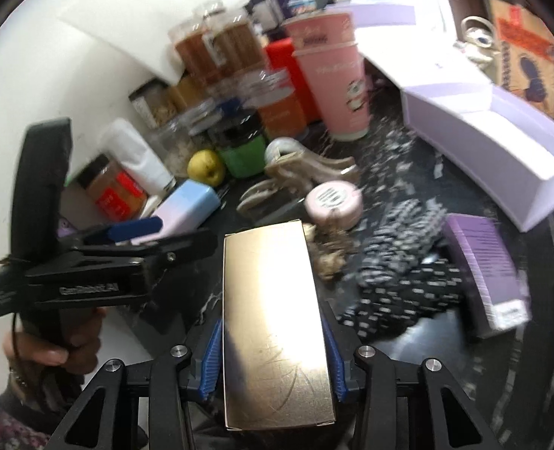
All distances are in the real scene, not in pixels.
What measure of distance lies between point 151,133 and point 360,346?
15.38 inches

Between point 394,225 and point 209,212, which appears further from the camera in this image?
point 209,212

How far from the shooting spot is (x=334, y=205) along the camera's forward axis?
0.188m

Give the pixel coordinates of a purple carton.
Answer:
[489, 266]

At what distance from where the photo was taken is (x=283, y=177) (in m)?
0.218

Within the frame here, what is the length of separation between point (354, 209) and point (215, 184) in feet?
0.645

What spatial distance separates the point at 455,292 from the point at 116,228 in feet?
0.898

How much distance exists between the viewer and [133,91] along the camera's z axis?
0.273m

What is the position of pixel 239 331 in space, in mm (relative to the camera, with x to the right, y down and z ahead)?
(-16, 46, 92)

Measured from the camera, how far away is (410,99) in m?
0.238

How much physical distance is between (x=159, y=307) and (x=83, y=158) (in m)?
0.272

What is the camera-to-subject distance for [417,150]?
0.774 ft

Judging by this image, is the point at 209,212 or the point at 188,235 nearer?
the point at 188,235

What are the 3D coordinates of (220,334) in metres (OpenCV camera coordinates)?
(-0.025, 0.048, 0.091)

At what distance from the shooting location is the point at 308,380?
0.240ft

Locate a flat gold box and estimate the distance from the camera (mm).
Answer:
(274, 319), 93 mm

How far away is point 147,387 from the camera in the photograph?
0.055m

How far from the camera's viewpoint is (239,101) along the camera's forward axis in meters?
0.310

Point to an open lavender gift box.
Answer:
(504, 150)

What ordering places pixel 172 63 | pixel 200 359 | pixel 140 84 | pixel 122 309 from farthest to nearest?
1. pixel 140 84
2. pixel 172 63
3. pixel 122 309
4. pixel 200 359
